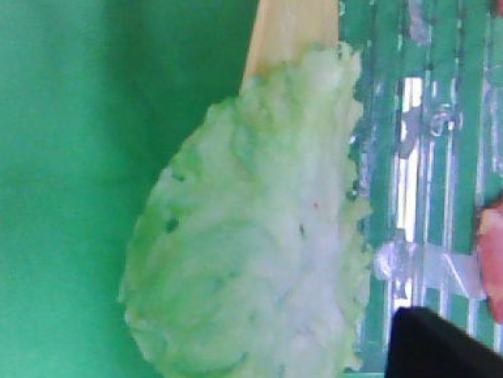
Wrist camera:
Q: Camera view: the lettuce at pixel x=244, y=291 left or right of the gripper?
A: Right for the lettuce at pixel x=244, y=291.
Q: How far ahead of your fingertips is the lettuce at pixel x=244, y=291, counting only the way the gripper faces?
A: 44 millimeters forward.
